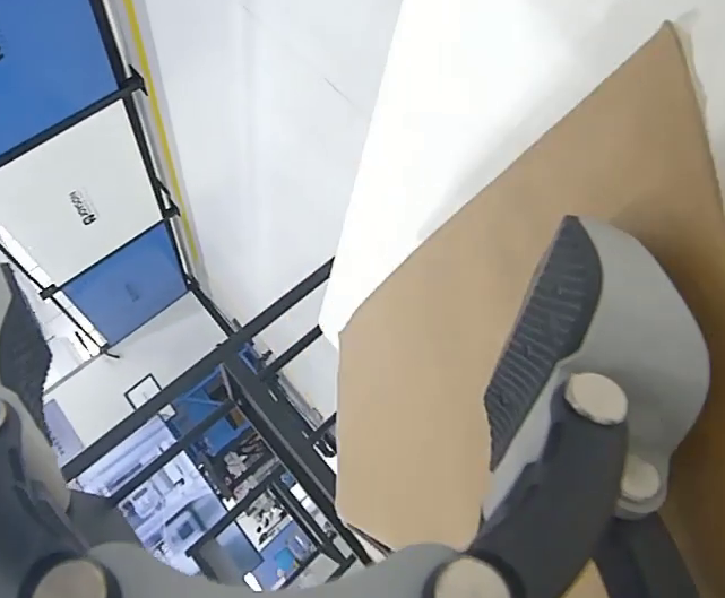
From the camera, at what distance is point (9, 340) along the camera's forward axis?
93 millimetres

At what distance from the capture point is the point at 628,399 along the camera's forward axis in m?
0.08

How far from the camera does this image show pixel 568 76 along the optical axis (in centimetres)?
20.8

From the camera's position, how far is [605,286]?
0.09 meters

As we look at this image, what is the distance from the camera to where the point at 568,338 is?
0.09 m

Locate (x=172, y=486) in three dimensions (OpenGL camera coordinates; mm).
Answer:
(-1225, -1207, -3606)

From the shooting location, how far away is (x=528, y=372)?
0.303ft

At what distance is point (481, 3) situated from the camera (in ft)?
0.70

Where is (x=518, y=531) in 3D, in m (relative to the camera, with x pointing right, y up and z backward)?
(0.017, -0.026, -0.068)

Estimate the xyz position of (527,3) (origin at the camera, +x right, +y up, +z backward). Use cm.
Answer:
(6.4, 11.1, -19.9)

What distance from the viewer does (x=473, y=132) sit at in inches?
10.76

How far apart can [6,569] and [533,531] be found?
5.8 cm

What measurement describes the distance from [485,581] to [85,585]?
41 millimetres

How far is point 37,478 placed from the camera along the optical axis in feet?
0.24
